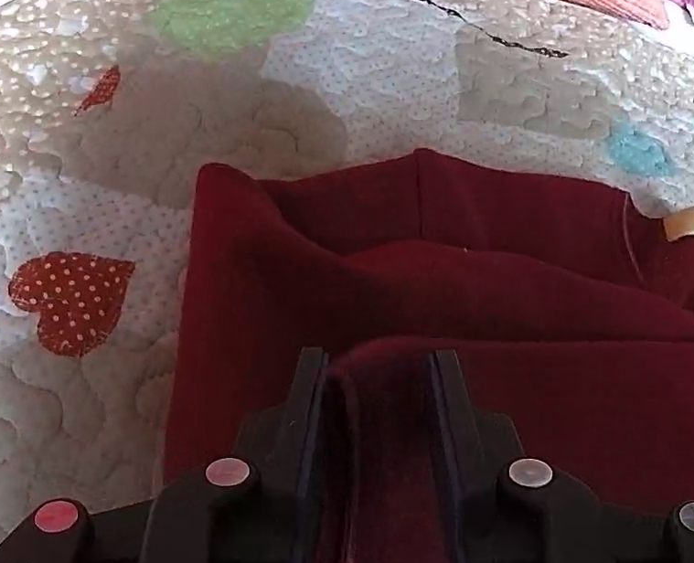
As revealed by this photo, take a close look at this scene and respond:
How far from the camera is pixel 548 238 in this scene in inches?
8.90

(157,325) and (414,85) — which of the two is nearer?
(157,325)

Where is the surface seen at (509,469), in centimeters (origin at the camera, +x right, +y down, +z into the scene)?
(2.4, 2.9, 7.9)

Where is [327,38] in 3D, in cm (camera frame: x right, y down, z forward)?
(-1.1, -12.9, 28.1)

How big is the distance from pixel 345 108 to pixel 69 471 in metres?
0.199

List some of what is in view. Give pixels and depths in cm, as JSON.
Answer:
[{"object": "maroon garment", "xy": [567, 421], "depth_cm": 16.3}]

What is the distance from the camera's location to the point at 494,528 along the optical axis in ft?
0.241

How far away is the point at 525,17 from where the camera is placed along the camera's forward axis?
361 millimetres

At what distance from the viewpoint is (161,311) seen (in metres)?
0.185

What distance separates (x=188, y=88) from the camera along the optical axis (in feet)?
0.800

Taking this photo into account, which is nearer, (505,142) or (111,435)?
(111,435)

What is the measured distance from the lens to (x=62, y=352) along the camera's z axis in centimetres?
16.6

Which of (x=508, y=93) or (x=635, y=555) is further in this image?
(x=508, y=93)

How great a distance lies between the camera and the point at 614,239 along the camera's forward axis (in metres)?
0.236

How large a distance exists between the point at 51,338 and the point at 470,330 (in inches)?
5.41

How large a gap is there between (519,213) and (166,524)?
0.197 meters

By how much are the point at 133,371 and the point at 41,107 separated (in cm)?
13.5

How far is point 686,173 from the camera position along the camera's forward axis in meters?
0.307
